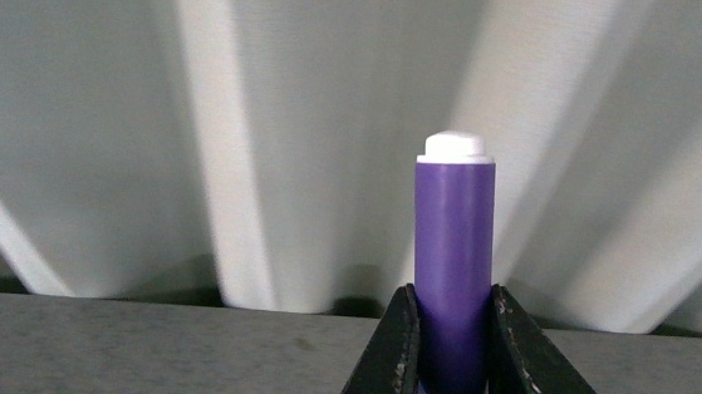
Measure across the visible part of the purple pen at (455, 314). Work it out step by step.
Actual span ≈ 1.2 cm
Edges: (420, 313), (485, 315)
Span in pixels = √((485 − 420)² + (315 − 313)²) = 65 px
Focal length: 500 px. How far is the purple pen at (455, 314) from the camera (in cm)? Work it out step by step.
Depth = focal length × actual span ÷ span in pixels = 500 × 1.2 ÷ 65 = 9.2 cm
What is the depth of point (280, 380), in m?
0.353
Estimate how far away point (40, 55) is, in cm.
25.0
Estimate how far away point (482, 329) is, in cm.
9.0
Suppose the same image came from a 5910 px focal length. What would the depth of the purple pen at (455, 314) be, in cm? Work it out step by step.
Depth = focal length × actual span ÷ span in pixels = 5910 × 1.2 ÷ 65 = 109.1 cm
